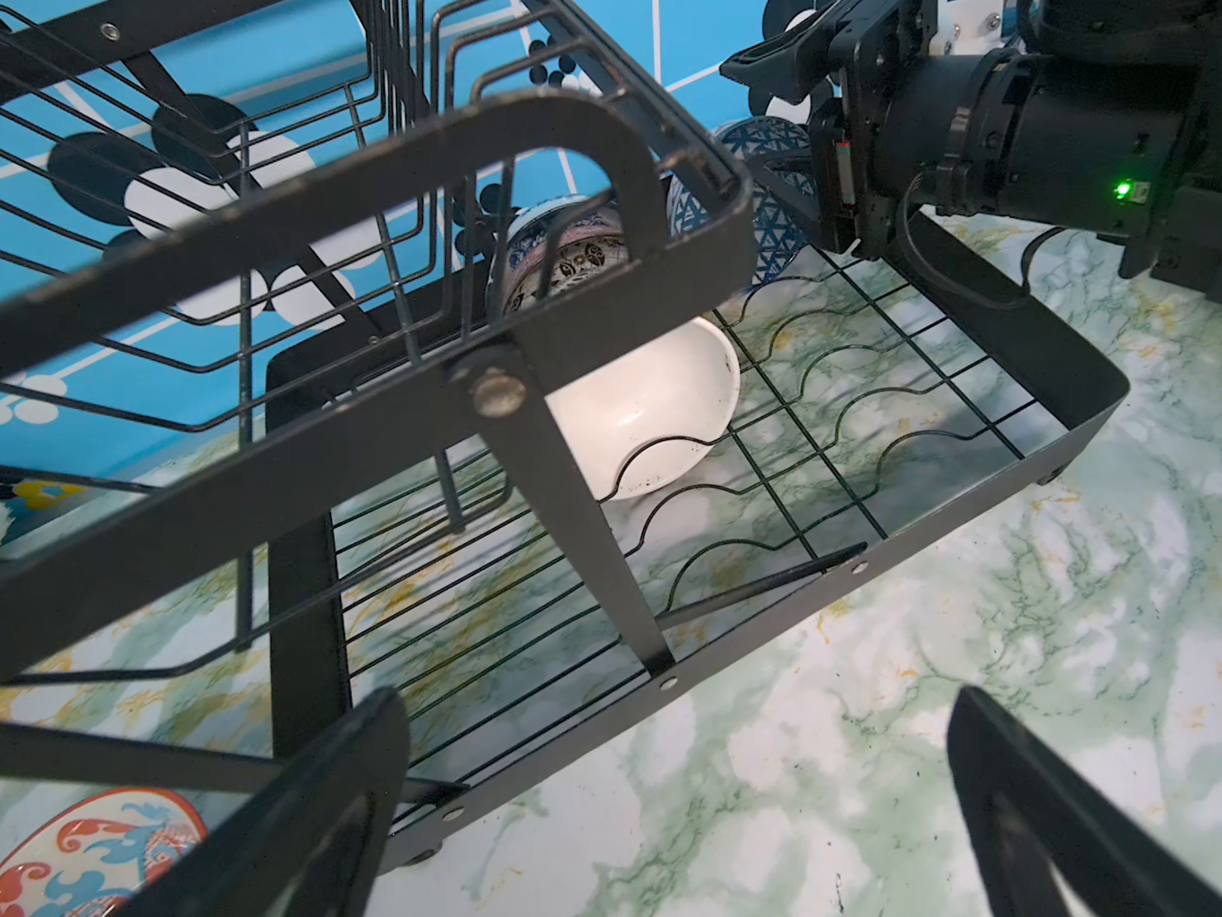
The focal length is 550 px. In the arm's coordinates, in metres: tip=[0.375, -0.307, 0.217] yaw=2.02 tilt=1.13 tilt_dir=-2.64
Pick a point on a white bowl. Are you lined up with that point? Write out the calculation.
White bowl: pixel (652, 417)
Going straight down, the gripper lands at: (720, 810)
Gap right in the image ≈ -0.028 m
Gap up in the image ≈ 0.186 m
Image right, in the arm's axes = (cos(yaw), sin(yaw)) = (cos(2.02), sin(2.02)) = (-0.434, 0.901)
Image up, in the arm's axes = (-sin(yaw), cos(yaw)) = (-0.901, -0.434)
Move = gap right × image right + gap up × image up = -0.028 × (-0.434, 0.901) + 0.186 × (-0.901, -0.434) = (-0.155, -0.106) m
Target = tip + move = (0.375, -0.307) + (-0.155, -0.106) = (0.220, -0.413) m
Distance to move = √((-0.155)² + (-0.106)²) = 0.188 m
Lined up (within 0.02 m)? 0.188 ≥ 0.02, so no
